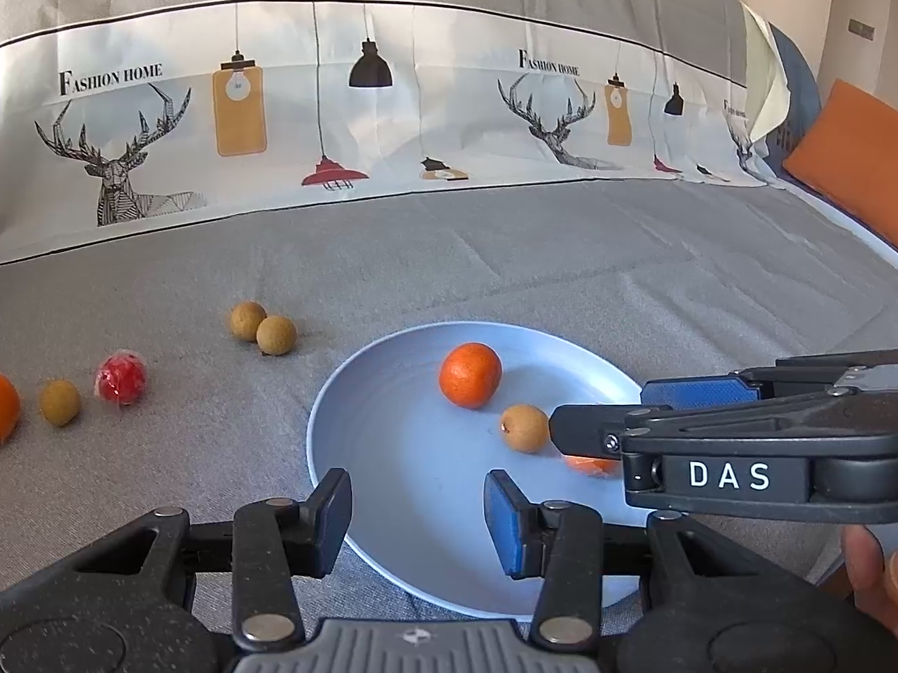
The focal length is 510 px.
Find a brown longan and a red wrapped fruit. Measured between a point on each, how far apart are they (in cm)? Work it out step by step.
Brown longan: pixel (525, 427), depth: about 26.1 cm
Red wrapped fruit: pixel (122, 376), depth: about 25.8 cm
Difference across the image: about 22.9 cm
Depth difference = 26.1 - 25.8 = 0.3 cm
Total distance = sqrt(difference across the image^2 + depth difference^2) = sqrt(22.9^2 + 0.3^2) = 22.9 cm
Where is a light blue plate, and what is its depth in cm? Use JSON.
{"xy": [380, 450], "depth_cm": 26.3}
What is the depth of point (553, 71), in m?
0.68
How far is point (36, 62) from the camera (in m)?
0.37
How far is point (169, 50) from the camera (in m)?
0.45
